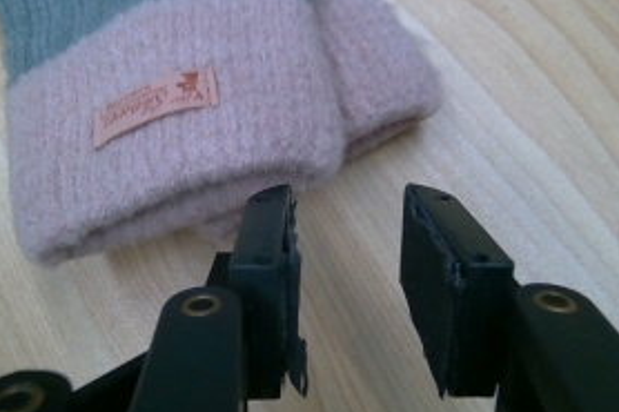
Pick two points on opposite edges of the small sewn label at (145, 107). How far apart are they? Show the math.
Real size ≈ 3.1 cm
Edges: (94, 126), (215, 81)
Size in the image = sqrt((215 - 94)^2 + (126 - 81)^2) = 129 px
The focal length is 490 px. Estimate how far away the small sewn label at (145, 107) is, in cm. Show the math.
Distance from the camera = focal length * real size / size in the image = 490 * 3.1 / 129 = 11.8 cm
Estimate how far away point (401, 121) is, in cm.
13.6
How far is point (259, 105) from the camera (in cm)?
11.2
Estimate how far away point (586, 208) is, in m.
0.14
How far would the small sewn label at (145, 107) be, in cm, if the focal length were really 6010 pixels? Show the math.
Distance from the camera = focal length * real size / size in the image = 6010 * 3.1 / 129 = 144.4 cm
